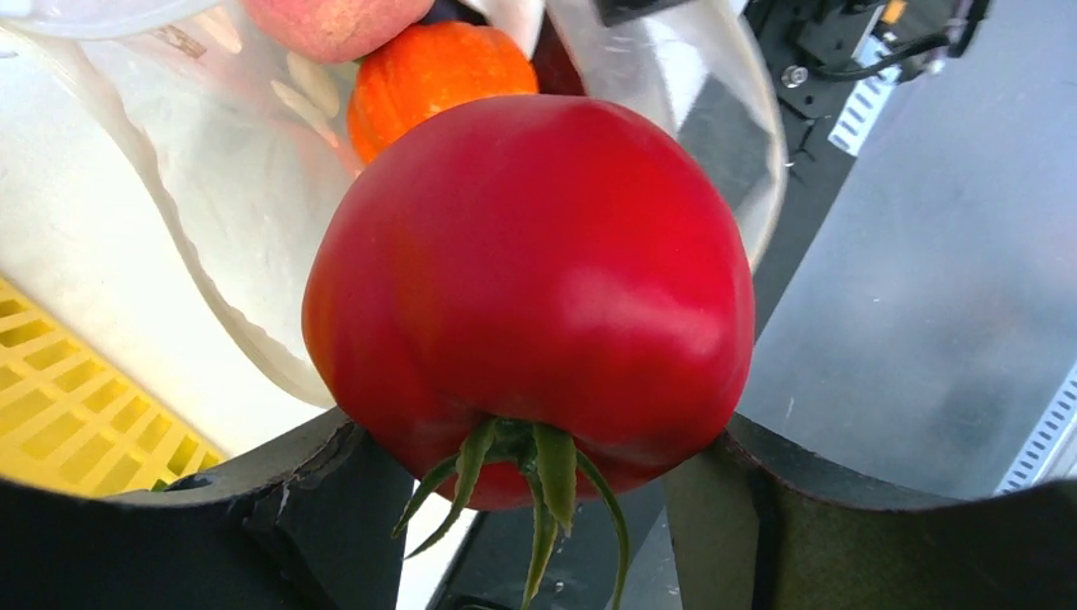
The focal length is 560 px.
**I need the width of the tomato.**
5.3 cm

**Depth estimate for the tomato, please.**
7.6 cm

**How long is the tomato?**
7.5 cm

